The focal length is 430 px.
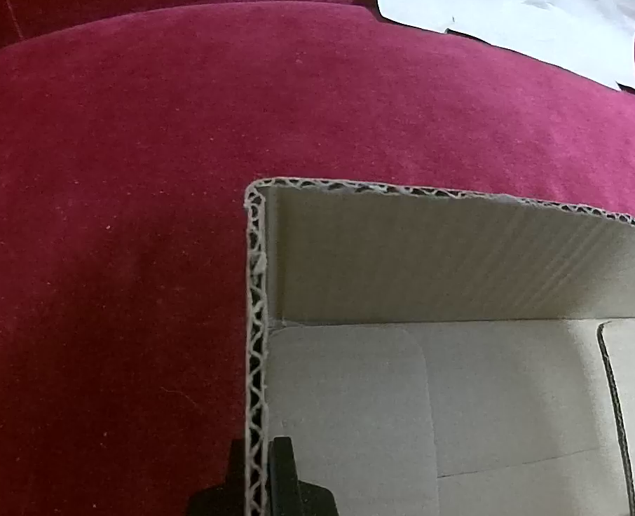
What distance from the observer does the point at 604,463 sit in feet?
0.433

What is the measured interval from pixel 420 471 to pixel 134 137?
192mm

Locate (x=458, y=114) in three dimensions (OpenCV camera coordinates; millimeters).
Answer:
(83, -85, 232)

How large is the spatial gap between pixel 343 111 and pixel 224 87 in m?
0.066

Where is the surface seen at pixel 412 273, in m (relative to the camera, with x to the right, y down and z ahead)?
(0.028, 0.004, 0.126)

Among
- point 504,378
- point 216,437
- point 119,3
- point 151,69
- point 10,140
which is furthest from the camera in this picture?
point 119,3

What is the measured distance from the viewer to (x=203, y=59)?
0.240m

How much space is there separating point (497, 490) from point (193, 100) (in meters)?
0.226

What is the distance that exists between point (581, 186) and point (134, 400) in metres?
0.253

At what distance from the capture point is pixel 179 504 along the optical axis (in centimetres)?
10.8

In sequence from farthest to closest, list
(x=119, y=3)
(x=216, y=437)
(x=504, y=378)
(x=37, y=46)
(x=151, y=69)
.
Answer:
(x=119, y=3) > (x=37, y=46) > (x=151, y=69) > (x=504, y=378) > (x=216, y=437)

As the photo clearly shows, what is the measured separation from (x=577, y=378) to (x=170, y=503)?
16.0 cm

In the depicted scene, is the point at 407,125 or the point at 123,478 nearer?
the point at 123,478

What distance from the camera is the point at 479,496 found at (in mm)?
122

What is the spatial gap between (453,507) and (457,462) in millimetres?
15

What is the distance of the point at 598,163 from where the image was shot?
0.237m

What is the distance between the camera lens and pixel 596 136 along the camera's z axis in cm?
25.6

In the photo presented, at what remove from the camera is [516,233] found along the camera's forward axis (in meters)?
0.112

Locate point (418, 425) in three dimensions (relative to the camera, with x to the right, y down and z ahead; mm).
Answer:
(35, 54, 133)

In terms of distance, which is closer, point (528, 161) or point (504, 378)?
point (504, 378)

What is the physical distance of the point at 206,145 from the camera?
0.195m

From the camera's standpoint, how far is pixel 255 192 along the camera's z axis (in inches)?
3.63

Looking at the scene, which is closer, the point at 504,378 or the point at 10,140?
the point at 504,378
